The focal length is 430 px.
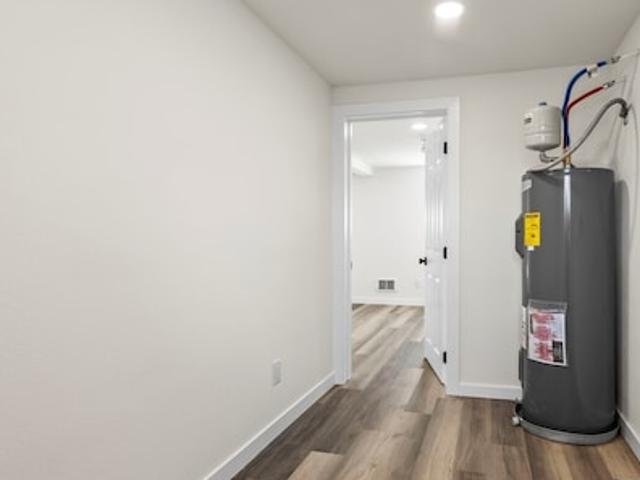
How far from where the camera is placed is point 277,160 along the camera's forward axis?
8.37ft

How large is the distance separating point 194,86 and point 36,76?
0.67 metres

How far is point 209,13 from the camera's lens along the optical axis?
6.42ft

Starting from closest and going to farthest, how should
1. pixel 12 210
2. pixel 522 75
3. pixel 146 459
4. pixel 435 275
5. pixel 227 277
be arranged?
pixel 12 210 → pixel 146 459 → pixel 227 277 → pixel 522 75 → pixel 435 275

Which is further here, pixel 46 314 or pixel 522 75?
pixel 522 75

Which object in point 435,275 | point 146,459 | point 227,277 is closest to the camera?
point 146,459

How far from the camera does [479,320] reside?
9.71ft

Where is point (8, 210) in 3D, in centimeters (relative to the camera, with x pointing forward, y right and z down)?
(125, -78, -8)

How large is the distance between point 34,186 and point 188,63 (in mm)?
826

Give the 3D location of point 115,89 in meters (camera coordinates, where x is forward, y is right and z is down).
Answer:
(1.53, -0.65, -0.50)

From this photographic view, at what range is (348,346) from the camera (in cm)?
341

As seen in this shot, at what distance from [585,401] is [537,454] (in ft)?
1.31

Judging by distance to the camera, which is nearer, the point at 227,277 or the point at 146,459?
the point at 146,459

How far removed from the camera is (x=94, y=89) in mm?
1457

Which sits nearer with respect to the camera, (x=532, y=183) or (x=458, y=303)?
(x=532, y=183)

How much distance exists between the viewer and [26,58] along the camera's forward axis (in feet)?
4.17

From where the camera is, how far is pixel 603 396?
7.11 feet

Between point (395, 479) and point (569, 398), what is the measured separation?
1.06m

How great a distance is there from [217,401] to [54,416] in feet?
2.56

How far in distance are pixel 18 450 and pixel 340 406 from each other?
6.52 feet

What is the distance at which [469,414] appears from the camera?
2687 mm

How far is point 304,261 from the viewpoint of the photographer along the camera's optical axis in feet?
9.54

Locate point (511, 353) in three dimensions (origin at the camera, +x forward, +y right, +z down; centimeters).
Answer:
(288, 137, 80)
